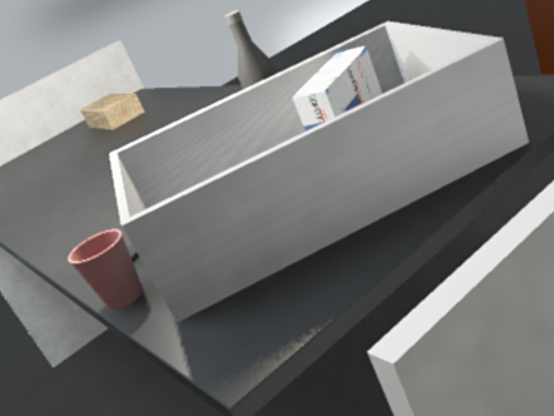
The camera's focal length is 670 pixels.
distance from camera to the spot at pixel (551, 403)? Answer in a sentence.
The scene depth at the spot at pixel (551, 403) is 44.6 centimetres.
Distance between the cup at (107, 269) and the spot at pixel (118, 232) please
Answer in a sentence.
Between the cup at (107, 269) and the spot at pixel (118, 232), the distance is 7.1 centimetres.
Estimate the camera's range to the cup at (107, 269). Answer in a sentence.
Judging by eye, the cup at (107, 269) is 103.6 centimetres from the camera.
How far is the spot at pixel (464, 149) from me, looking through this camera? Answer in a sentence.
In this image, the depth of the spot at pixel (464, 149) is roughly 100.1 centimetres.
